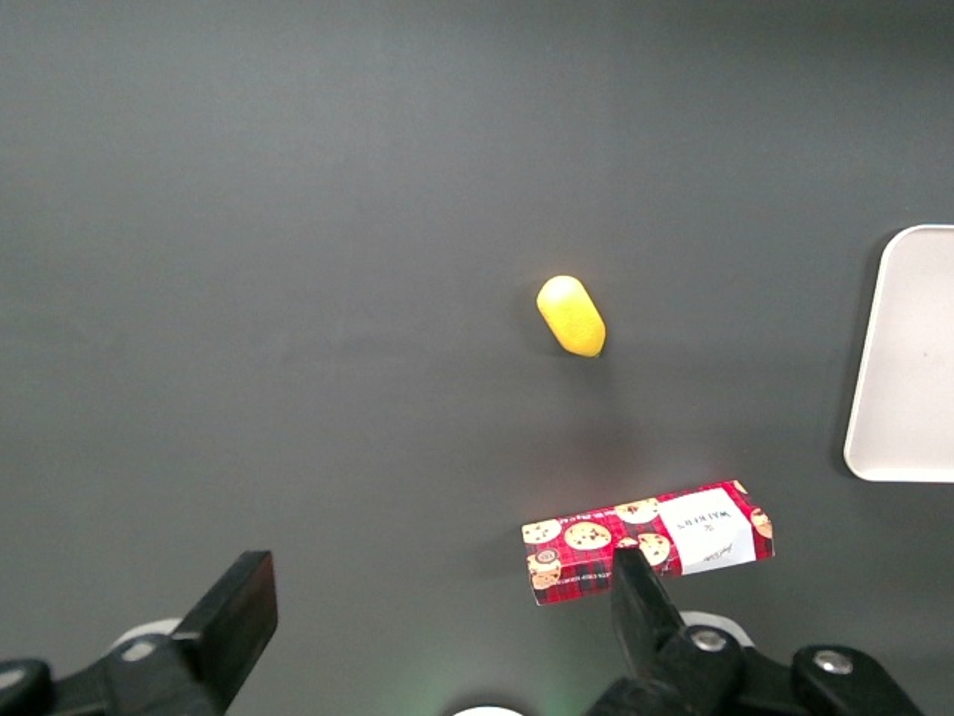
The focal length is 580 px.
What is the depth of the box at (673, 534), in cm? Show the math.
Actual size ≈ 23.6 cm
Endpoints: (528, 565), (766, 515)
Size in the image = sqrt((766 - 528)^2 + (565 - 515)^2) = 243 px
Distance = focal length * actual size / size in the image = 580 * 23.6 / 243 = 56.3 cm
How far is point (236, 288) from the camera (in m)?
0.579
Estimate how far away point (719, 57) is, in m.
0.523
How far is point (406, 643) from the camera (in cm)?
67.6
